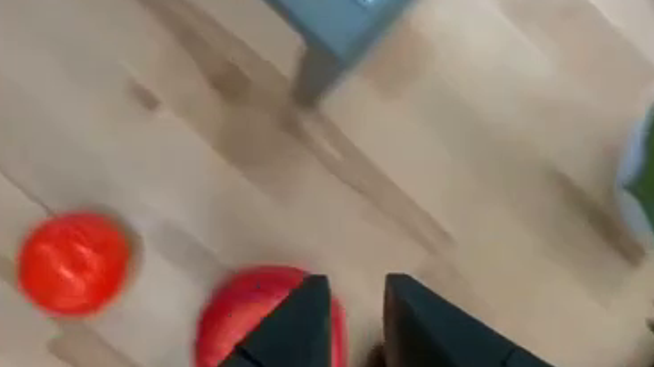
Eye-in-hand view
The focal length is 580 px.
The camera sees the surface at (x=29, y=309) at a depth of 31.4 centimeters.
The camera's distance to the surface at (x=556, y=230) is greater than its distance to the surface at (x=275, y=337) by 27.4 centimeters.
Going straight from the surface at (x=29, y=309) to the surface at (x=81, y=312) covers 5.2 centimeters.
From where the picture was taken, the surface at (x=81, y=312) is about 28.4 centimeters away.
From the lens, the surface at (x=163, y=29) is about 32.8 centimeters away.
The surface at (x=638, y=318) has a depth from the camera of 35.5 centimeters.
